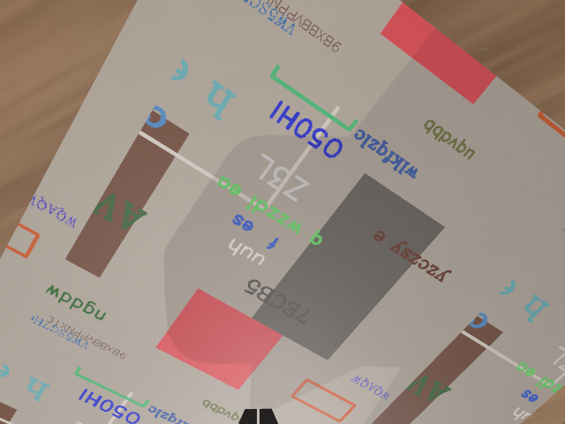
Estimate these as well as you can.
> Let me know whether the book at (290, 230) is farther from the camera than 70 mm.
Yep.
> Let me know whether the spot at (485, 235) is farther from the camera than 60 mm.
Yep.
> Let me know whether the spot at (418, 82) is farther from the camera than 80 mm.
Yep.
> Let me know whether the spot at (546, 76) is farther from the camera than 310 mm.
Nope.
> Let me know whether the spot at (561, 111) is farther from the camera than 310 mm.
Nope.
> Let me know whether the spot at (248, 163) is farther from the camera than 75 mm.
Yep.
